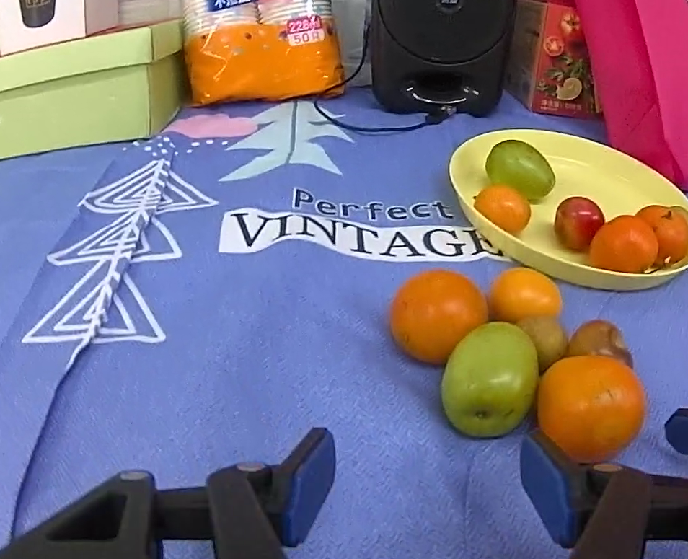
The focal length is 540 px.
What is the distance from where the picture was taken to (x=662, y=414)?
7.97 inches

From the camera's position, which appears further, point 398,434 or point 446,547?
point 398,434

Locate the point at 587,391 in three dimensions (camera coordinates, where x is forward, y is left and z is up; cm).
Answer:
(17.5, -8.6, -4.0)

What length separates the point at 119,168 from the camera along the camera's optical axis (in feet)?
1.231

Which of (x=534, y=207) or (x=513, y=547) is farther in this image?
(x=534, y=207)

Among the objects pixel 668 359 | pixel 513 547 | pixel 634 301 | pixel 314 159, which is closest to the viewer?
pixel 513 547

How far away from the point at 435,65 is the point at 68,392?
1.277 ft

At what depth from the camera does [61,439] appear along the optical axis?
0.191m

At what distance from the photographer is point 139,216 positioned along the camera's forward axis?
0.328 meters

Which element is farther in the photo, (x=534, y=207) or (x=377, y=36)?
(x=377, y=36)

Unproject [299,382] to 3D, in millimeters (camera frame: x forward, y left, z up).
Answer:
(222, 19, -42)

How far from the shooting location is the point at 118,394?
21.3 centimetres

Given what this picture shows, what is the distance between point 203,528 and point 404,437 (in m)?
0.122

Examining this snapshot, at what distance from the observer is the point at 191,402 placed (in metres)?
0.211

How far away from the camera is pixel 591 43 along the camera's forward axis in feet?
1.342

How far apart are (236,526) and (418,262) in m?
0.236

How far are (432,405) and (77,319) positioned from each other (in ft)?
0.587

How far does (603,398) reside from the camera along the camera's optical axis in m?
0.172

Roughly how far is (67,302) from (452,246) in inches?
8.66

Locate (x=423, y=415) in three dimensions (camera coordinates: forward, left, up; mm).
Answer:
(208, -31, -54)

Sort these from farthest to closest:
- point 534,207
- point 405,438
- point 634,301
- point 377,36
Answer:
1. point 377,36
2. point 534,207
3. point 634,301
4. point 405,438

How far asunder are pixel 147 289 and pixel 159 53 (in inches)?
9.40

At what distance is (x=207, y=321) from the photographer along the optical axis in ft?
0.823
